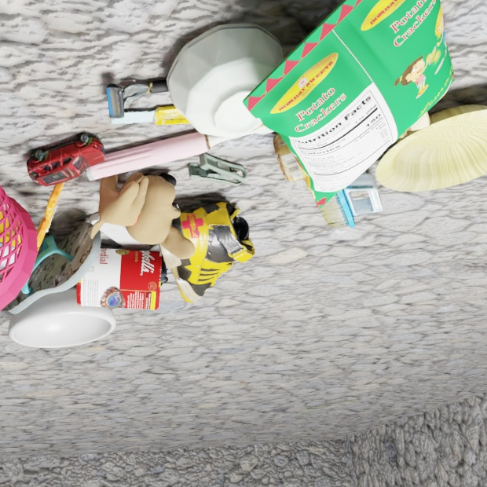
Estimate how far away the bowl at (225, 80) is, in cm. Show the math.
Opposite edges: (174, 59), (283, 59)
Physical span across the line of sight ≈ 10.3 cm
Span in the image = 283 - 174 = 109 px
Focal length ≈ 720 px
Depth = focal length * physical span / span in the image = 720 * 10.3 / 109 = 68.0 cm
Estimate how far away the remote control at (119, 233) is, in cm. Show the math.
Opposite edges: (86, 218), (145, 248)
Physical span across the line of sight ≈ 9.4 cm
Span in the image = sqrt((145 - 86)^2 + (248 - 218)^2) = 66 px
Depth = focal length * physical span / span in the image = 720 * 9.4 / 66 = 102.5 cm
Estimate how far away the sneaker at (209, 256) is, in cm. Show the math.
Opposite edges: (167, 268), (240, 211)
Physical span across the line of sight ≈ 13.1 cm
Span in the image = sqrt((240 - 167)^2 + (268 - 211)^2) = 93 px
Depth = focal length * physical span / span in the image = 720 * 13.1 / 93 = 101.4 cm
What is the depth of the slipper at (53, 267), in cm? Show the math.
Opposite edges: (92, 225), (11, 314)
Physical span across the line of sight ≈ 16.7 cm
Span in the image = sqrt((92 - 11)^2 + (314 - 225)^2) = 120 px
Depth = focal length * physical span / span in the image = 720 * 16.7 / 120 = 100.2 cm
